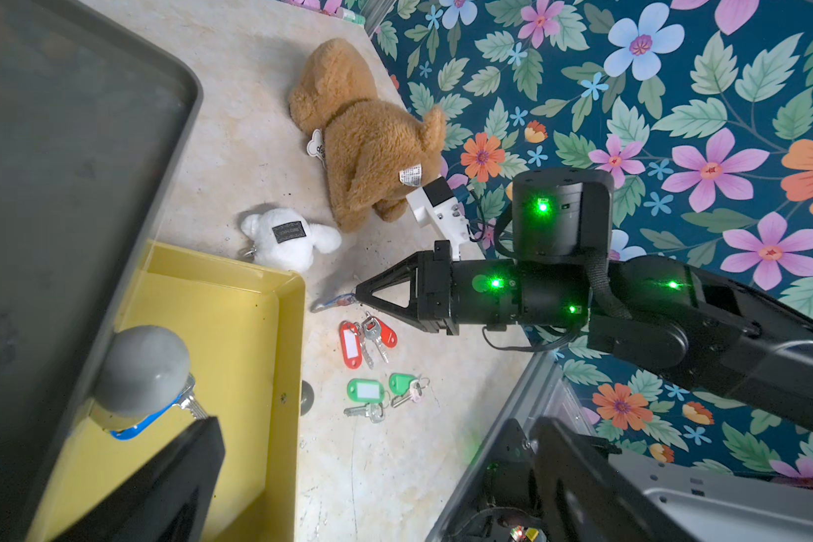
- For the fingertips to meet the grey knob at (141, 369), what sideways, vertical and forward/back shift is required (cm)?
- left 8.0 centimeters, then up 0.5 centimeters, then forward 1.8 centimeters
